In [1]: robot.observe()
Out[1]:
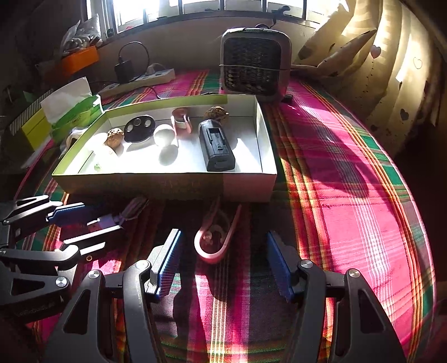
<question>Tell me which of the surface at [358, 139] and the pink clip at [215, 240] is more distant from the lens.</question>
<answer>the surface at [358, 139]</answer>
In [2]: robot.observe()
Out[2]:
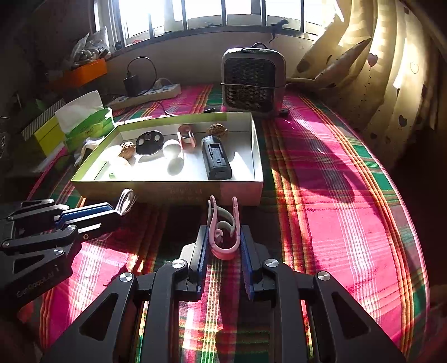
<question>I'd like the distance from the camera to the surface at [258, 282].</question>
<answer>approximately 2.8 inches</answer>
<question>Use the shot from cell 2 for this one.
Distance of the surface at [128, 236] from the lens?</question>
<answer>approximately 6.1 inches</answer>
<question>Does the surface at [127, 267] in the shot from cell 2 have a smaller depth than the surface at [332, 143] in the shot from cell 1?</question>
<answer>yes</answer>
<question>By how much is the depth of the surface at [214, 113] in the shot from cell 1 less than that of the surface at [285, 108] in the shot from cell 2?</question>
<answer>6.0 inches</answer>
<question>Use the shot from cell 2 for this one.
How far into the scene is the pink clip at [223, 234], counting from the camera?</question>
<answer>approximately 4.7 inches</answer>
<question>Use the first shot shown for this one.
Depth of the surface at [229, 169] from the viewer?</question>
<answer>approximately 6.3 inches</answer>
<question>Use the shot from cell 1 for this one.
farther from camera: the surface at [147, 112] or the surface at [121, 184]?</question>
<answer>the surface at [147, 112]</answer>
